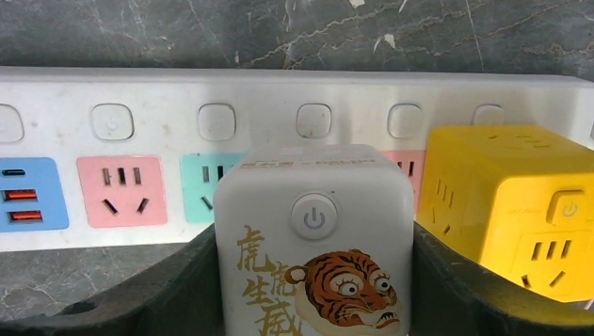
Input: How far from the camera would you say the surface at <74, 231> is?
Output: It's roughly 18.6 cm from the lens.
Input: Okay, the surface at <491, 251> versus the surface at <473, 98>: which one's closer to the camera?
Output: Pretty sure it's the surface at <491, 251>.
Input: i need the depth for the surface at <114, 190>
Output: Estimated at 18.1 cm.
